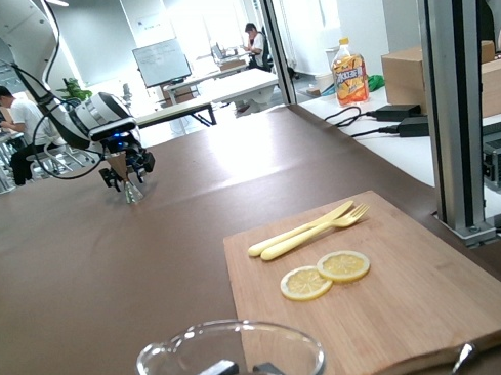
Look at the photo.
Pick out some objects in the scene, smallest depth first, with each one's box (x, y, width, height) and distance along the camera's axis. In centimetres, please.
1. lemon slice: [281, 266, 52, 35]; 42.7 cm
2. lemon slice: [317, 251, 53, 32]; 43.3 cm
3. yellow knife: [248, 201, 105, 56]; 51.2 cm
4. yellow fork: [260, 204, 109, 56]; 53.0 cm
5. black power adapter: [350, 116, 79, 21]; 84.6 cm
6. black power adapter: [365, 105, 56, 17]; 97.8 cm
7. orange liquid bottle: [332, 38, 37, 69]; 122.7 cm

